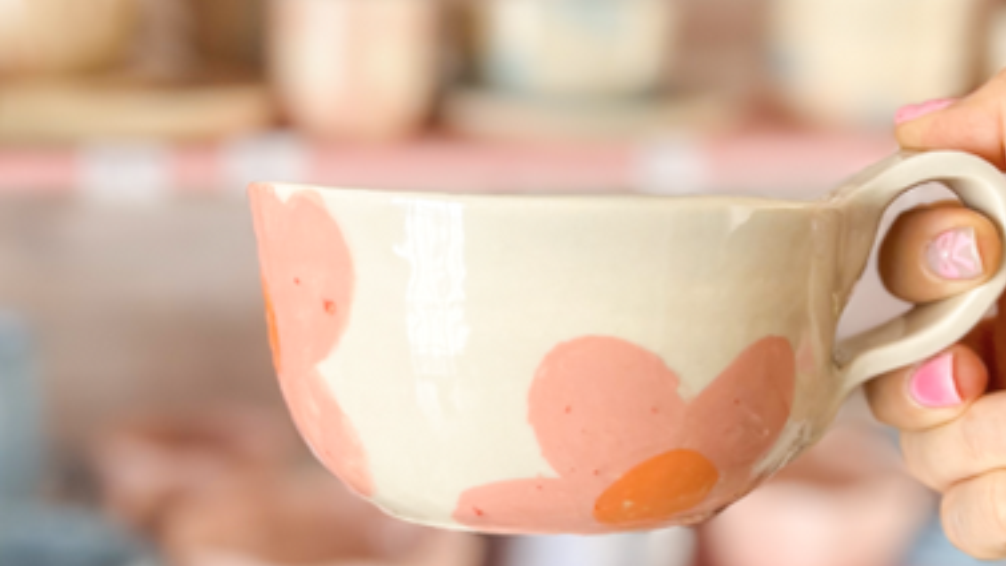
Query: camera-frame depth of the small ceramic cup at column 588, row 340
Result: 47.1 cm
